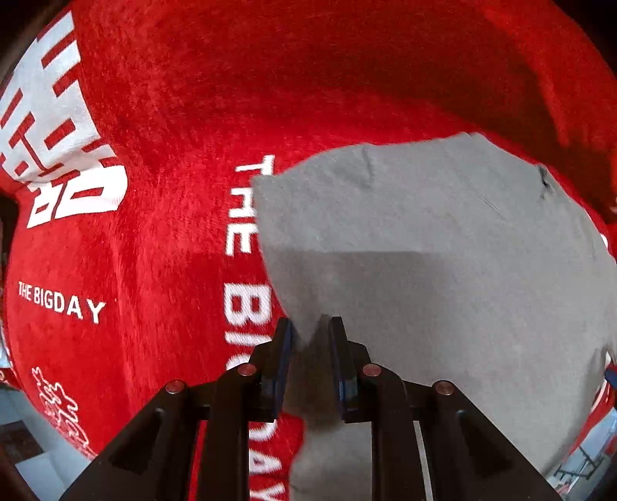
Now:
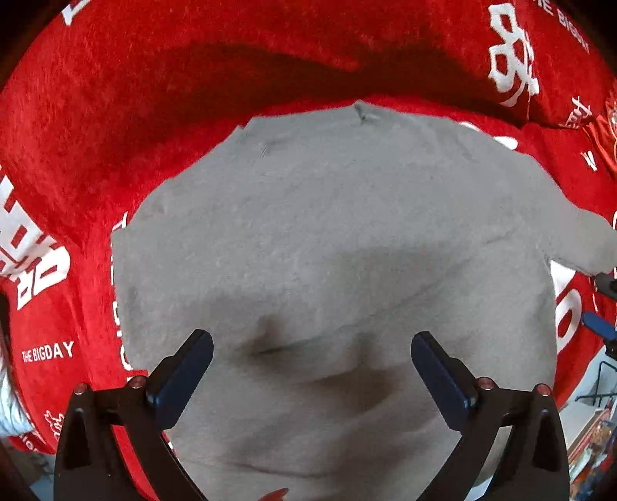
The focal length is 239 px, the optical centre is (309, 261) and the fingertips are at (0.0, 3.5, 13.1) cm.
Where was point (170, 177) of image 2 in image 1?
[372, 143]
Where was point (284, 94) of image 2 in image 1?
[513, 129]
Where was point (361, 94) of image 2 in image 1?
[545, 160]
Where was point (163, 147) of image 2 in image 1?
[374, 101]
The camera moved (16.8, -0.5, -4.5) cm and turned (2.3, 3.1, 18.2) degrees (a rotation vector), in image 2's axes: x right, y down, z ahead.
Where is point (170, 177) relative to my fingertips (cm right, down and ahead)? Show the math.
Same point in image 1: (372, 143)
Lens distortion: too large to triangulate
Depth ≈ 23.3 cm
Right of the camera ≈ -16.3 cm
Down from the camera ≈ -9.9 cm
From the fingertips = (right, down, depth) − fingertips = (-16.3, -9.9, 23.3) − (0.0, 3.5, 13.1) = (-16.3, -13.4, 10.2) cm
Between the fingers? no
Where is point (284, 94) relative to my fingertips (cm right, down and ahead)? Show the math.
Same point in image 1: (513, 129)
Lens distortion: too large to triangulate
Depth ≈ 20.1 cm
Right of the camera ≈ -2.6 cm
Down from the camera ≈ -17.3 cm
From the fingertips = (right, down, depth) − fingertips = (-2.6, -17.3, 20.1) − (0.0, 3.5, 13.1) = (-2.6, -20.8, 7.0) cm
Between the fingers? no
